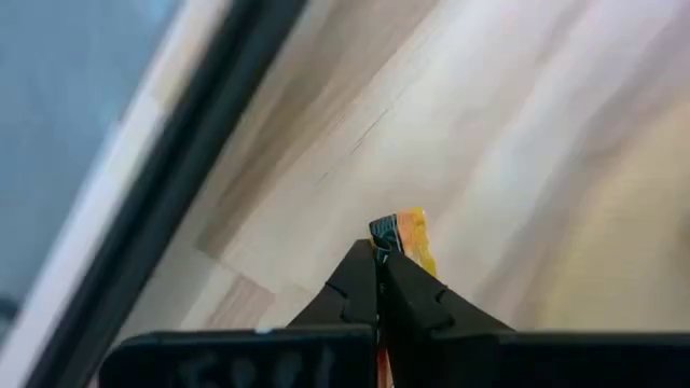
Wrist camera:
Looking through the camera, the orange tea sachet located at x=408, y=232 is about 11.5 centimeters away.
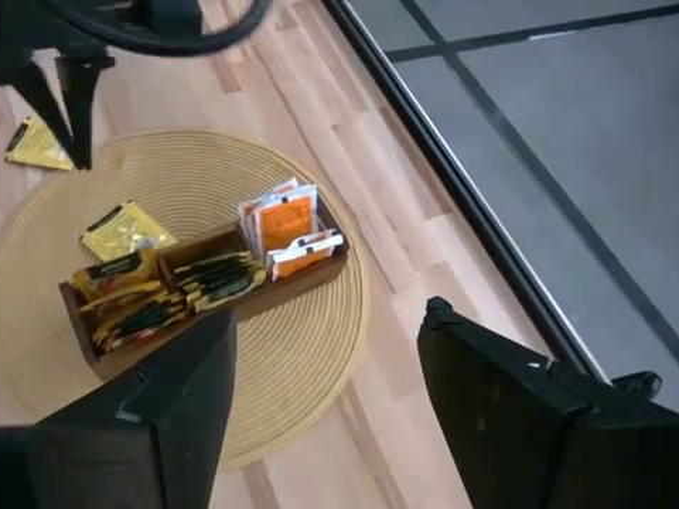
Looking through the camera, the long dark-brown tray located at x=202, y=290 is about 36.3 centimeters away.
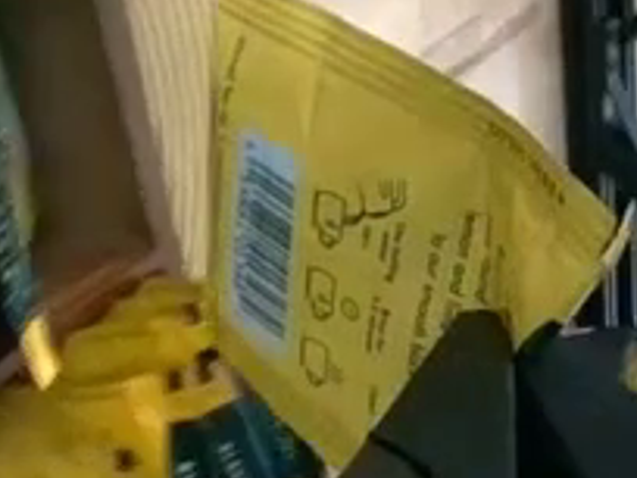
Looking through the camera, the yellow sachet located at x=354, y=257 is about 11.6 centimeters away.
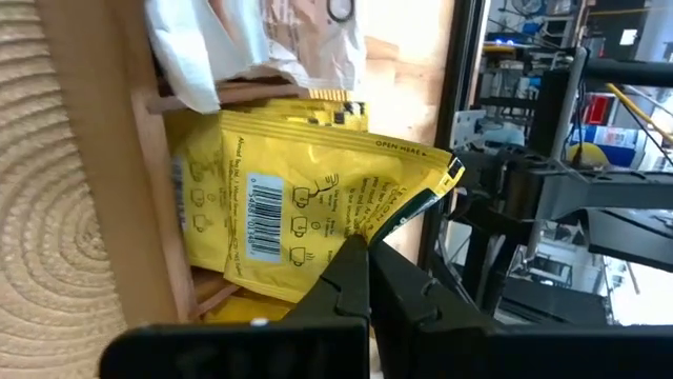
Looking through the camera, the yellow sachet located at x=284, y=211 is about 11.0 centimeters away.
